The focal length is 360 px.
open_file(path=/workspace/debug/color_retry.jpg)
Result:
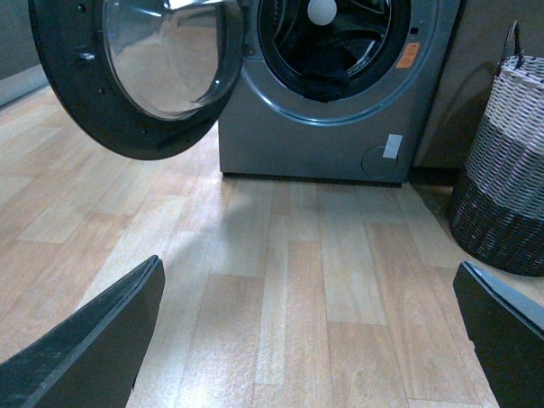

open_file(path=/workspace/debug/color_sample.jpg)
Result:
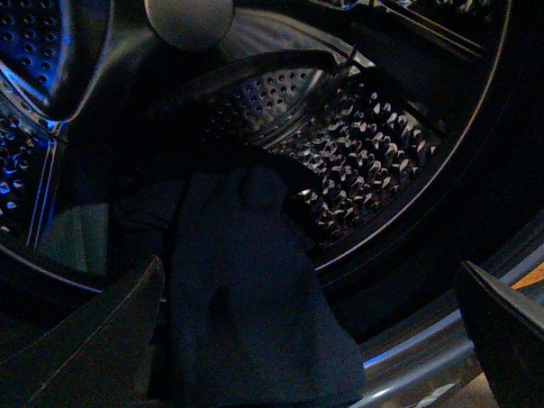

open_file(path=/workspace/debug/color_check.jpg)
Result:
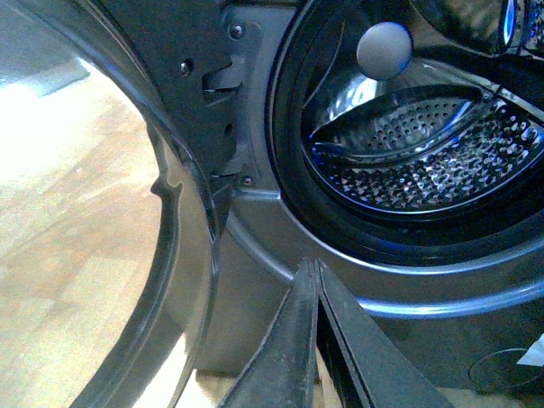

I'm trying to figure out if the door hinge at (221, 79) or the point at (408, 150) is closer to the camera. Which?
door hinge at (221, 79)
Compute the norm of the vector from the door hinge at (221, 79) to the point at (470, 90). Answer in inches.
27
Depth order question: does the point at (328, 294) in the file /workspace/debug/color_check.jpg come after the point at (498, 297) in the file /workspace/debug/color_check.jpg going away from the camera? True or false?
false
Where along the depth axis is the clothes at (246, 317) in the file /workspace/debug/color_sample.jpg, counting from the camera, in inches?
10
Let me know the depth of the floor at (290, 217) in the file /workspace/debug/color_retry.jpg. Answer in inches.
41
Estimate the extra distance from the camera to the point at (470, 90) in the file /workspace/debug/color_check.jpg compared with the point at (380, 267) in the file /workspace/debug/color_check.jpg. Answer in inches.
12
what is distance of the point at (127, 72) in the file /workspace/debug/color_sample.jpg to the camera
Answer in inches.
19
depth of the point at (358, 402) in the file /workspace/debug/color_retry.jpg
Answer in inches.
23
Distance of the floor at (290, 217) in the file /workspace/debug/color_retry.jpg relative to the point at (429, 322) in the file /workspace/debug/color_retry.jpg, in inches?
18
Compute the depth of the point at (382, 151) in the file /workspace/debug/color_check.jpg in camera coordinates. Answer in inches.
33
